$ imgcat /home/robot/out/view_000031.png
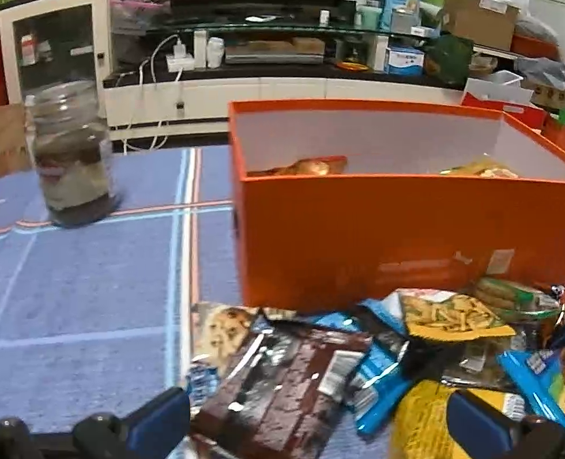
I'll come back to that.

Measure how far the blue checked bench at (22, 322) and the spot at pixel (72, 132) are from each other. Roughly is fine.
0.17 m

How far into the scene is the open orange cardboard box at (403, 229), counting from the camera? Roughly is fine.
0.26 m

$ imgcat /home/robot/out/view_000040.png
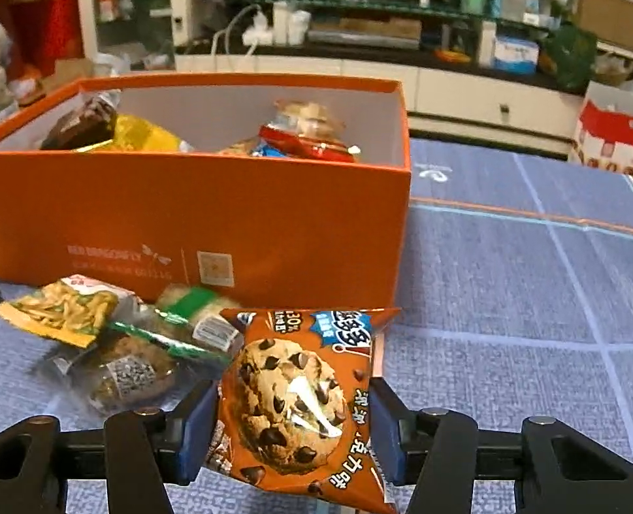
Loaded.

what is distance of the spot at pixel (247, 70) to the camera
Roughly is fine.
1.52 m

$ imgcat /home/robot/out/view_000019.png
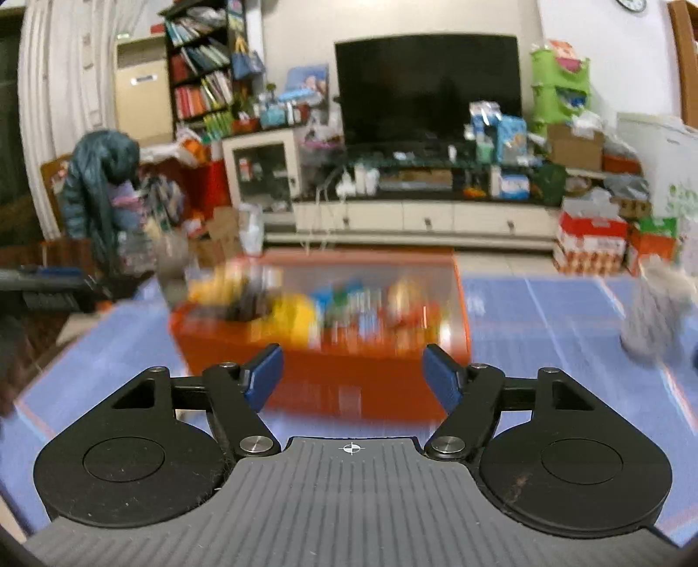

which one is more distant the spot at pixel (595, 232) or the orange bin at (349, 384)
The spot at pixel (595, 232)

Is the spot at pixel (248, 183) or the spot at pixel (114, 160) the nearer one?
The spot at pixel (114, 160)

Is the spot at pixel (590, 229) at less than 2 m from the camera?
Yes

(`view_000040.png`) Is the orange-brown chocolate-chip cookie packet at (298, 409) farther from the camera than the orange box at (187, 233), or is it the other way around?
The orange box

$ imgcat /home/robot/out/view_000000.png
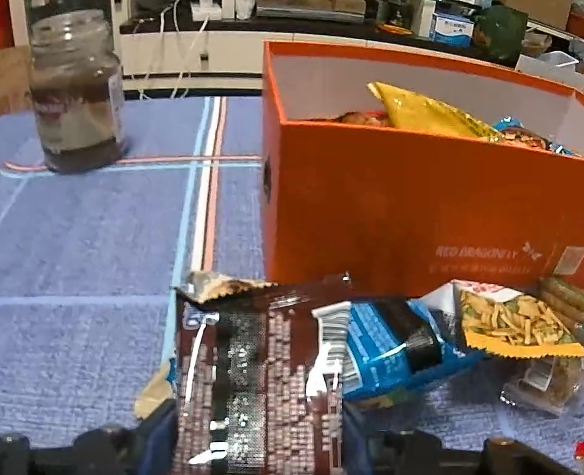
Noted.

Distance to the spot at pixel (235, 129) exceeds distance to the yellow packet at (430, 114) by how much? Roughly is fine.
0.17 m

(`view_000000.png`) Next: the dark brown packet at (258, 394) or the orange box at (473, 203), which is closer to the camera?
The dark brown packet

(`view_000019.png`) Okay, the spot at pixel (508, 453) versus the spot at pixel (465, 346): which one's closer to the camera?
The spot at pixel (508, 453)

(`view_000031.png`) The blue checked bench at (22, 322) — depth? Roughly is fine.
0.28 m

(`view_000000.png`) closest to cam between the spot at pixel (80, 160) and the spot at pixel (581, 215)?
The spot at pixel (581, 215)

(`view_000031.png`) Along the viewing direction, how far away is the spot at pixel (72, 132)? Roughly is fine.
0.36 m

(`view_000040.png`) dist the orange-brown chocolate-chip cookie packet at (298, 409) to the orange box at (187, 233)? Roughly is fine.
0.16 m

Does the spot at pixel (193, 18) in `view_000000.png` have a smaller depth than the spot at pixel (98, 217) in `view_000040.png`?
No

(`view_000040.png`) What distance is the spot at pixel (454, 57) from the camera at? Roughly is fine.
1.43 m

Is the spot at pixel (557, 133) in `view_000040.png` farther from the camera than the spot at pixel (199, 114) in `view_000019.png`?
No

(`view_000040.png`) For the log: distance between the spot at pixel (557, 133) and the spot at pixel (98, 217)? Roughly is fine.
1.51 m

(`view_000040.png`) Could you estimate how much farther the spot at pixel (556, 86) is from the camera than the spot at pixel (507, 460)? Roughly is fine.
1.24 m

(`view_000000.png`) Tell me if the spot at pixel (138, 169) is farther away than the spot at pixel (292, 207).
Yes

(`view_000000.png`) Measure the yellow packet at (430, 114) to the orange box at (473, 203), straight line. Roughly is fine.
0.07 m

